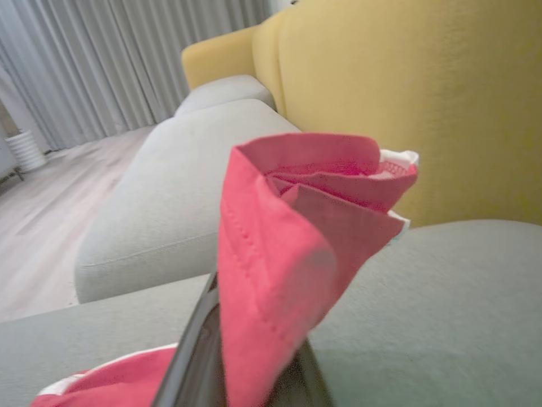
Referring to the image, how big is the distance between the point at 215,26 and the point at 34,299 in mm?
3072

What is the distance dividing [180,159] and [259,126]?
263 millimetres

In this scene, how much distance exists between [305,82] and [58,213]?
155.5 cm

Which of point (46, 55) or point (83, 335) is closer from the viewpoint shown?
point (83, 335)

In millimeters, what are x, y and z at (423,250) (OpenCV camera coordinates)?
(157, 49, 300)

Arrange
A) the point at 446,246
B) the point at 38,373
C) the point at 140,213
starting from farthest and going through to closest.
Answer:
1. the point at 140,213
2. the point at 446,246
3. the point at 38,373

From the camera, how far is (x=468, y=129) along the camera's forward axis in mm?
368

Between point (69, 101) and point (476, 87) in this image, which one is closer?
point (476, 87)

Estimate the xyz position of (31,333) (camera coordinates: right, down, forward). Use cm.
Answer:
(-26.0, 14.1, 26.2)

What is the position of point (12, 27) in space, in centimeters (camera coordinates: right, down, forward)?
(-268.4, -185.0, 266.8)

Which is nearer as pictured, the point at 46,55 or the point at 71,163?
the point at 71,163

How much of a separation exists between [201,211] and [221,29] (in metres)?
3.178

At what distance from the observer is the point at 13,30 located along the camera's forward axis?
2677 mm

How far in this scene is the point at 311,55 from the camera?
794 mm

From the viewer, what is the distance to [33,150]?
2549 mm

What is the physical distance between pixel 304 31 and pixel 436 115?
59.8cm

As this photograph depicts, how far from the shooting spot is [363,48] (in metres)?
0.486

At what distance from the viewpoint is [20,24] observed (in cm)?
267.1

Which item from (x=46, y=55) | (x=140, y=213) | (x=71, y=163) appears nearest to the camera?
(x=140, y=213)

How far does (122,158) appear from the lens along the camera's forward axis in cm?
226.0

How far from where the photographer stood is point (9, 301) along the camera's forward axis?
2.949ft

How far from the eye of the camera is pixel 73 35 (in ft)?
9.208

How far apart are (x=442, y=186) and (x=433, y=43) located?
0.181m
